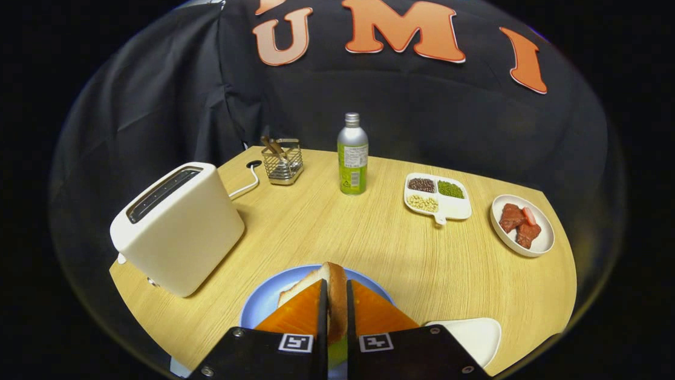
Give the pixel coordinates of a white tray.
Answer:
(476, 336)

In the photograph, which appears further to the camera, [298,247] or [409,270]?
[298,247]

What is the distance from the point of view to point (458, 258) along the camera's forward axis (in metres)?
0.28

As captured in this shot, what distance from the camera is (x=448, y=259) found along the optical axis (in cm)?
28.0

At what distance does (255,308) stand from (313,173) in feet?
1.39

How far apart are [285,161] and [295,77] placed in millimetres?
453

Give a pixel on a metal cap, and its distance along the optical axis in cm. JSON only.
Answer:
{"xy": [352, 119], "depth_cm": 36.2}

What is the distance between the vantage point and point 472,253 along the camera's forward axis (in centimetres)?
28.2

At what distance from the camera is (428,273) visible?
0.26 metres

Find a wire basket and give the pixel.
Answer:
(282, 161)

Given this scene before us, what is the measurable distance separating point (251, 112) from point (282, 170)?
63.4cm

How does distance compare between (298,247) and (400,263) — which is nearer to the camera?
(400,263)

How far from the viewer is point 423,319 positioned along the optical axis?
0.19 meters

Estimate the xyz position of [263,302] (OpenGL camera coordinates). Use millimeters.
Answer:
(-100, -170, -211)

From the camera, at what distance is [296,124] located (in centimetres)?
79.6

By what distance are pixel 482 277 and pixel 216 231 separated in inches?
17.68

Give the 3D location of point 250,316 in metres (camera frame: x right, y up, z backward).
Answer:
(-0.114, -0.184, -0.186)

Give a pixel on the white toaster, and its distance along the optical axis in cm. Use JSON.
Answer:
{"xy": [178, 233], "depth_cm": 19.5}

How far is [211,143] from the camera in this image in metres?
0.81

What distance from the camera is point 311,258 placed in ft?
0.99

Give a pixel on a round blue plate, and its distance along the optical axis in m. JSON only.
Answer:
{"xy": [260, 303], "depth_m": 0.208}

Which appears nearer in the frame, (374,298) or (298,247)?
(374,298)
